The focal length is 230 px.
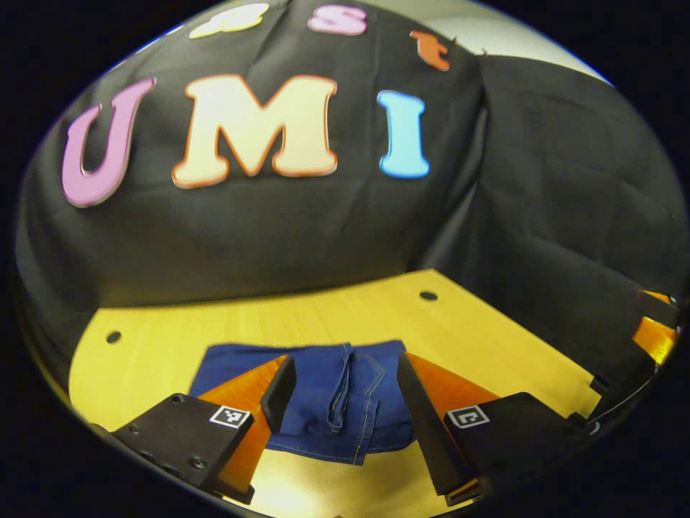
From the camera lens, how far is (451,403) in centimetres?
7.5

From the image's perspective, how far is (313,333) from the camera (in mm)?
435

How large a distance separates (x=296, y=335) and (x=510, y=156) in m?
0.859

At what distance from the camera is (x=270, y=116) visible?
0.348 meters

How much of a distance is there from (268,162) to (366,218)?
0.274 metres

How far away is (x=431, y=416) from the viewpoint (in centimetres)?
6.9

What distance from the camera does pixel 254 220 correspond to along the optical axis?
43.5 centimetres

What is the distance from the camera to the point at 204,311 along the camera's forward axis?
45.5 centimetres

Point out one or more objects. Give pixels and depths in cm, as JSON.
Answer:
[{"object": "yellow table", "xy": [164, 345], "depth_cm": 33.2}, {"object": "jeans", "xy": [336, 399], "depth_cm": 25.6}]

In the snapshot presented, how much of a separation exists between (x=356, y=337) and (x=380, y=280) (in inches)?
10.21

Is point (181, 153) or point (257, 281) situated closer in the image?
point (181, 153)

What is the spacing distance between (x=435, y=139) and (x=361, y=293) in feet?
1.712

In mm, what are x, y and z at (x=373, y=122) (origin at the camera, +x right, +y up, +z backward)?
(63, 354, -437)

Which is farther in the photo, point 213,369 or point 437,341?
point 437,341

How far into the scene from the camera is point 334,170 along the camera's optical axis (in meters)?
0.456

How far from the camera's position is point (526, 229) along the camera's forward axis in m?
0.569

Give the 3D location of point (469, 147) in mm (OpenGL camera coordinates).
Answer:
(400, 412, -585)

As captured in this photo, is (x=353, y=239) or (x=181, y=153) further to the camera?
(x=353, y=239)
